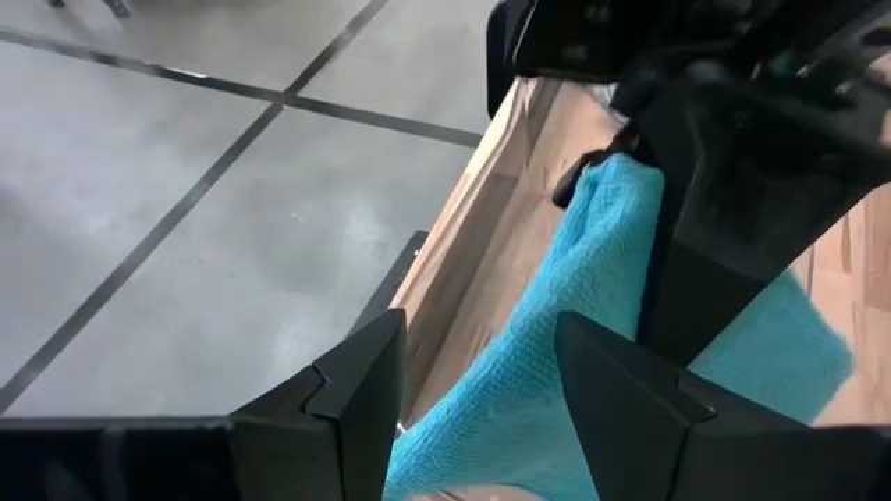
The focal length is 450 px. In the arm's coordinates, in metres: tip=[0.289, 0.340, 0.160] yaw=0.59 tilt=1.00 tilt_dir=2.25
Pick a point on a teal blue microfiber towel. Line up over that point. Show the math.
Teal blue microfiber towel: pixel (493, 437)
Going straight down, the gripper lands at: (495, 361)
Error right in the image ≈ -0.002 m
Error up in the image ≈ -0.016 m
Image right, in the arm's axes = (cos(yaw), sin(yaw)) = (cos(0.59), sin(0.59)) = (0.831, 0.556)
Image up, in the arm's axes = (-sin(yaw), cos(yaw)) = (-0.556, 0.831)
Move = error right * image right + error up * image up = -0.002 * (0.831, 0.556) + (-0.016) * (-0.556, 0.831) = (0.007, -0.014) m
Target = tip + move = (0.289, 0.340) + (0.007, -0.014) = (0.296, 0.326) m
Length of the move = sqrt(0.007^2 + (-0.014)^2) = 0.016 m
Already lined up (within 0.02 m)? 0.016 < 0.02, so yes
